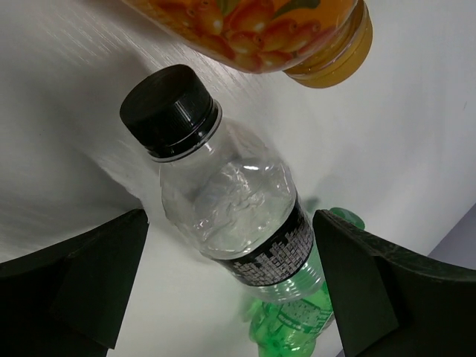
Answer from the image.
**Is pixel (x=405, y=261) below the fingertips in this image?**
yes

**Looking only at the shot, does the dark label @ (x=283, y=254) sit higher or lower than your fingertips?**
lower

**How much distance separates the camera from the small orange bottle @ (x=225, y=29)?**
3.0 inches

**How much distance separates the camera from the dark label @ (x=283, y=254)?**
5.4 inches

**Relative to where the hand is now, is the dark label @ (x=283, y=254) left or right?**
right

